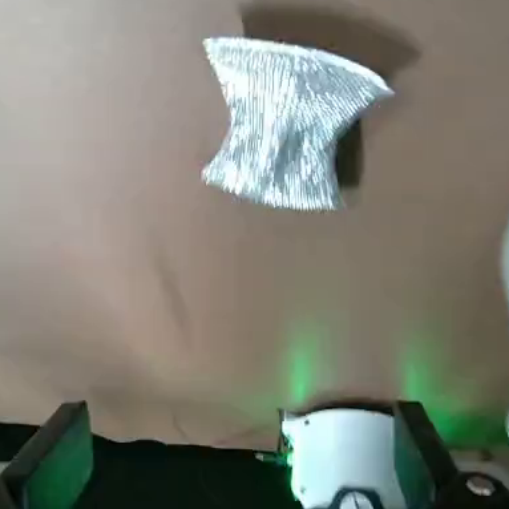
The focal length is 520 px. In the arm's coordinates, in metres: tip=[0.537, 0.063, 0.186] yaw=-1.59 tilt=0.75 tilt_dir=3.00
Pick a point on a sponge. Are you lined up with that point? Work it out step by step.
Sponge: pixel (287, 126)
Going straight down, the gripper lands at: (293, 96)
Error right in the picture: about -0.003 m
Error up in the picture: about -0.020 m
Picture right, in the arm's axes = (cos(yaw), sin(yaw)) = (cos(-1.59), sin(-1.59)) = (-0.019, -1.000)
Picture up, in the arm's axes = (-sin(yaw), cos(yaw)) = (1.000, -0.019)
Move = error right * picture right + error up * picture up = -0.003 * (-0.019, -1.000) + (-0.020) * (1.000, -0.019) = (-0.020, 0.003) m
Target = tip + move = (0.537, 0.063) + (-0.020, 0.003) = (0.517, 0.066) m
Length of the move = sqrt((-0.020)^2 + 0.003^2) = 0.02022 m
Lined up (within 0.02 m)? 0.02022 >= 0.02, so no
